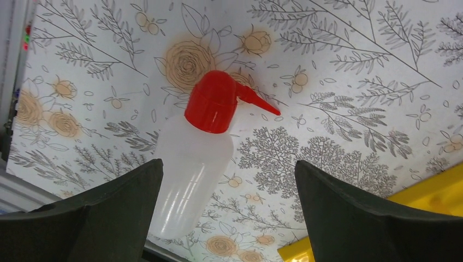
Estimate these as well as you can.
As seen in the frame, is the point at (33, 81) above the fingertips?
yes
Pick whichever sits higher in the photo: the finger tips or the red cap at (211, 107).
the red cap at (211, 107)
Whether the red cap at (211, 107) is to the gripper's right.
no
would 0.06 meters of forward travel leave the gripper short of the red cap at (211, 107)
no
